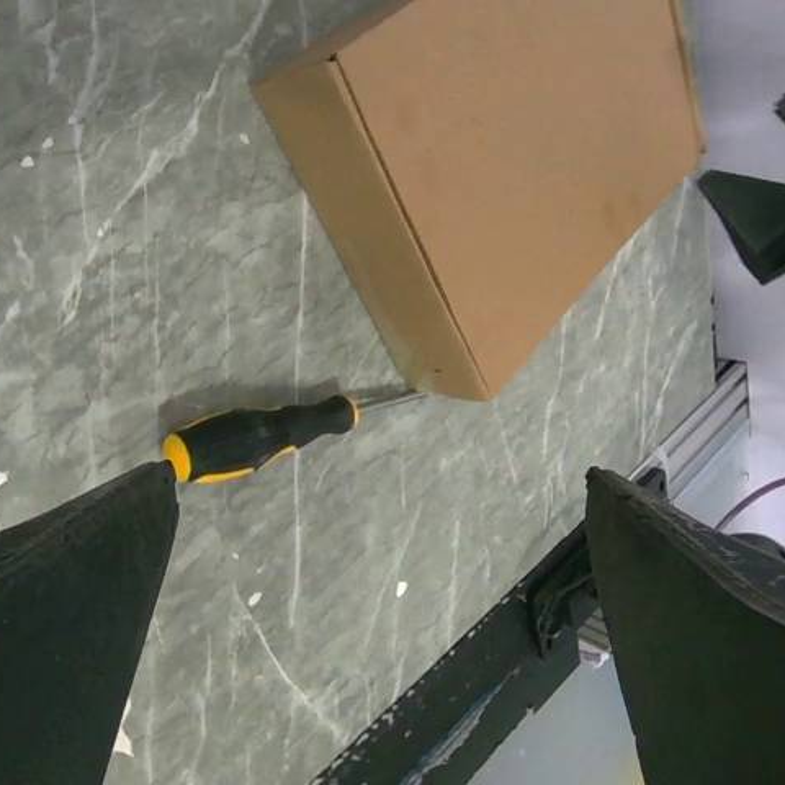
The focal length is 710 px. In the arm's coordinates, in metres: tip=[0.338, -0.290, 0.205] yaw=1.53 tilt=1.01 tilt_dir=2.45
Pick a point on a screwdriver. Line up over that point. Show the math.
Screwdriver: pixel (223, 448)
Spot straight below the gripper: (68, 387)
Gap right in the picture ~ 0.053 m
Gap up in the picture ~ -0.029 m
Picture right, in the arm's axes = (cos(yaw), sin(yaw)) = (cos(1.53), sin(1.53)) = (0.041, 0.999)
Picture up, in the arm's axes = (-sin(yaw), cos(yaw)) = (-0.999, 0.041)
Move = gap right * picture right + gap up * picture up = 0.053 * (0.041, 0.999) + (-0.029) * (-0.999, 0.041) = (0.031, 0.052) m
Target = tip + move = (0.338, -0.290) + (0.031, 0.052) = (0.369, -0.238) m
Length of the move = sqrt(0.031**2 + 0.052**2) = 0.061 m
Already lined up (within 0.02 m)? 0.061 >= 0.02, so no
